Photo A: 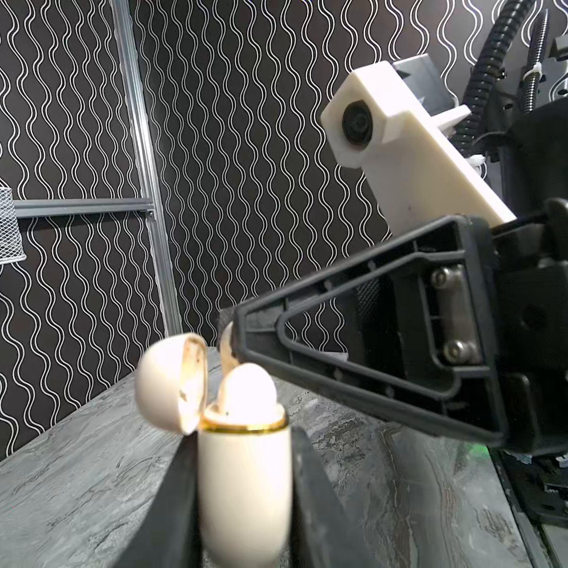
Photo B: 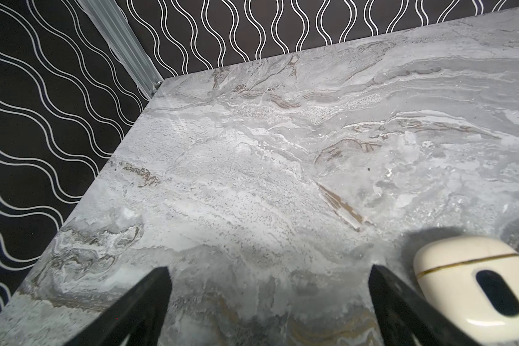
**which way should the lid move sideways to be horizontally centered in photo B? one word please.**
left

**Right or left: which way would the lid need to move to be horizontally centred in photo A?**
right

